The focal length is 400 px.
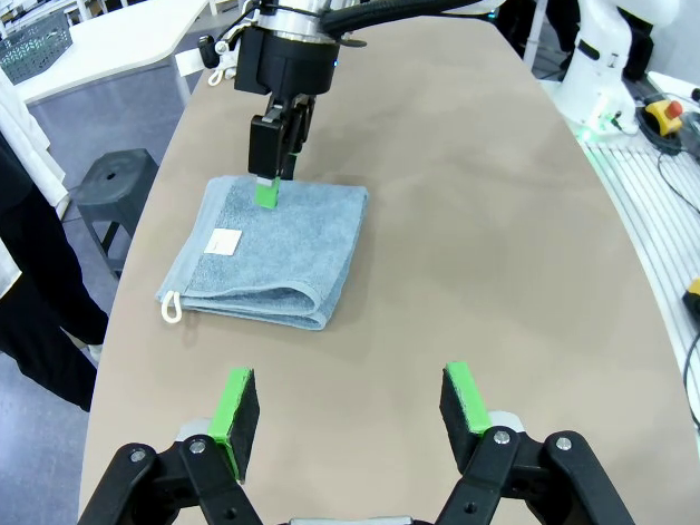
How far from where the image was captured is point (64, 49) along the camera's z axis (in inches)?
35.27

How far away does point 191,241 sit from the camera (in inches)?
16.81

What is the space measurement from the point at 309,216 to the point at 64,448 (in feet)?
4.49

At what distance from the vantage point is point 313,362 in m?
0.34

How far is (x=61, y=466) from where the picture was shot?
103.7 cm

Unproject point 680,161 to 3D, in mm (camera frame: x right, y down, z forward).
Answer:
(796, -250, 717)

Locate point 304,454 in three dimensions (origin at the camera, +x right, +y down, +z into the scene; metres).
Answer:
(-0.036, 0.153, 0.297)

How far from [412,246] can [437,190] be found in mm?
90

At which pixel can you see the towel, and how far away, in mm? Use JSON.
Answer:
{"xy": [273, 248], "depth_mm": 413}

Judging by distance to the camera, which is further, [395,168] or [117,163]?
[117,163]

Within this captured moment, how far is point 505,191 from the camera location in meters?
0.46

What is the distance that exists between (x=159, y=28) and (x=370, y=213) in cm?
89.2

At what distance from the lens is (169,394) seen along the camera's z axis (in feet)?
1.07

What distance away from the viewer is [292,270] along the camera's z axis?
1.298ft

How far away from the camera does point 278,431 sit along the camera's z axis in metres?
0.31

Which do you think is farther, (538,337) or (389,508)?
(538,337)

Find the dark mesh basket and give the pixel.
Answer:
(32, 47)

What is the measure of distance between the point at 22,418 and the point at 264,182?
1.57 m
